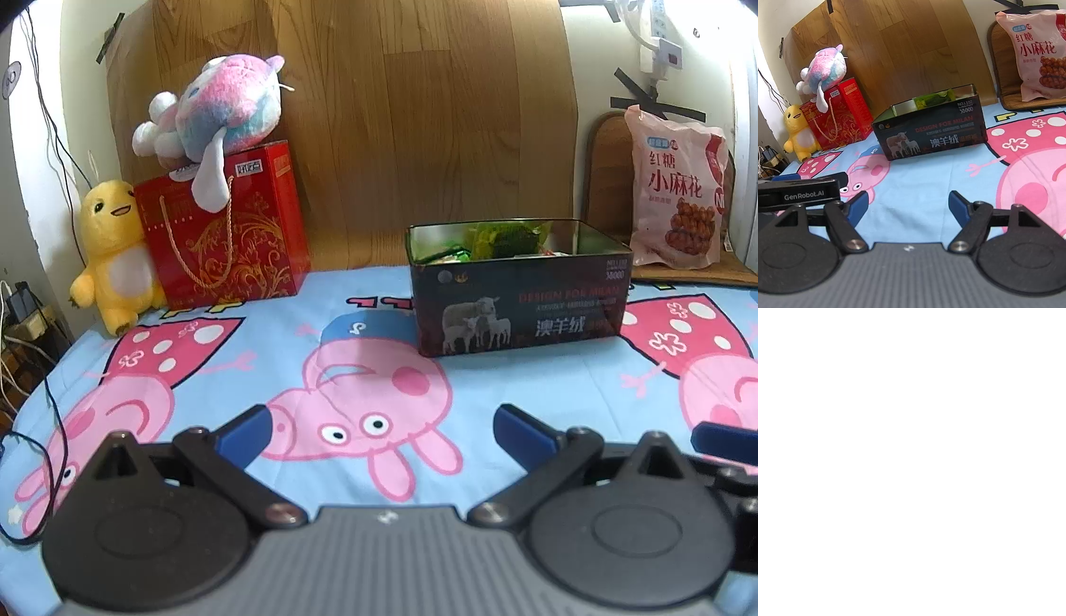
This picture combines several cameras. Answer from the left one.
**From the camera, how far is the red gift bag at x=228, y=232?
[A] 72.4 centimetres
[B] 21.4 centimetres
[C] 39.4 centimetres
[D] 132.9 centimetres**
C

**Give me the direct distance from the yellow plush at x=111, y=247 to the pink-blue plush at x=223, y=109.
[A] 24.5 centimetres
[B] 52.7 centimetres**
A

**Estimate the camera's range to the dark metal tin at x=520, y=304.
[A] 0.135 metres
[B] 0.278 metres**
B

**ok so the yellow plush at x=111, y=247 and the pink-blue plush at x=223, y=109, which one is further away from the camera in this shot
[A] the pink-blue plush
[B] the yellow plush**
B

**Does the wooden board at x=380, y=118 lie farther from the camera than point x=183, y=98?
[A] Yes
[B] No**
A

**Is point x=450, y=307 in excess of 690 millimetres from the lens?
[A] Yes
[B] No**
B

